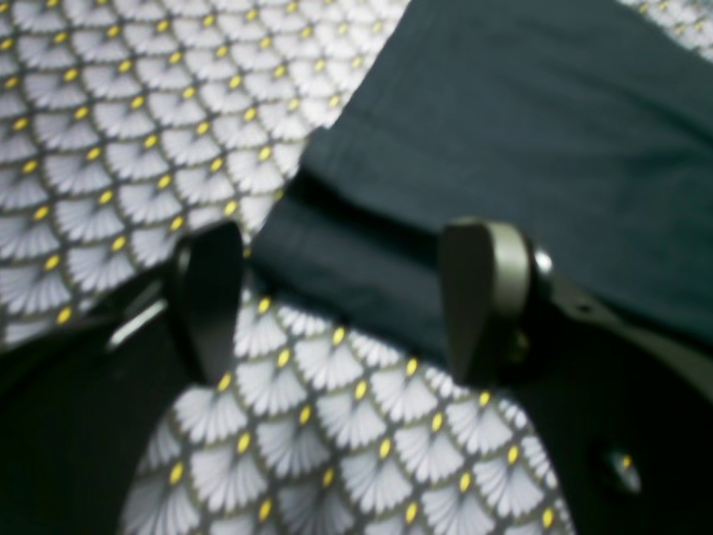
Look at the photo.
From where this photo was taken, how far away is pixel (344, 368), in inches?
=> Close to 7.4 in.
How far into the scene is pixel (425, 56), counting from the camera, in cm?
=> That's 28.7 cm.
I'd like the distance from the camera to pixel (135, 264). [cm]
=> 19.1 cm or so.
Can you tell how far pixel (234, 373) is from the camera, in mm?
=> Around 179 mm.
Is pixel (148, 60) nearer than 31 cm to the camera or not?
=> yes
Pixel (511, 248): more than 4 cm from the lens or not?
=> yes
